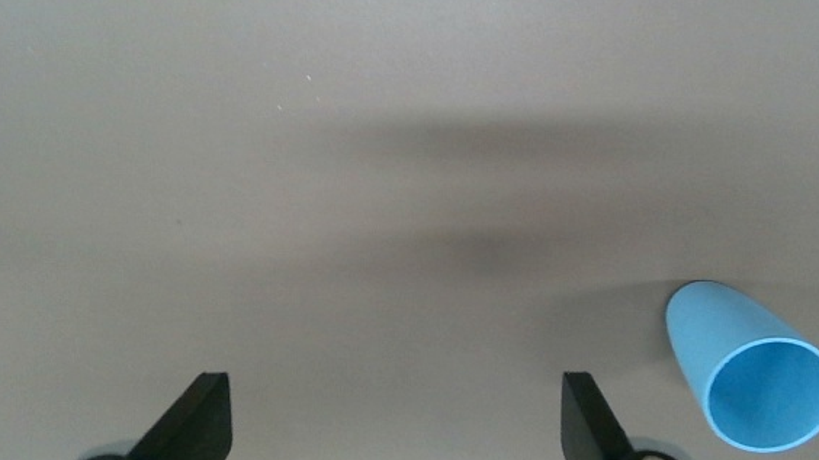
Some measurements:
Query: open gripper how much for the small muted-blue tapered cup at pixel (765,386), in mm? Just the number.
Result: 78
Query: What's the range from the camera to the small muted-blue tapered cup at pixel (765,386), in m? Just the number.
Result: 0.386
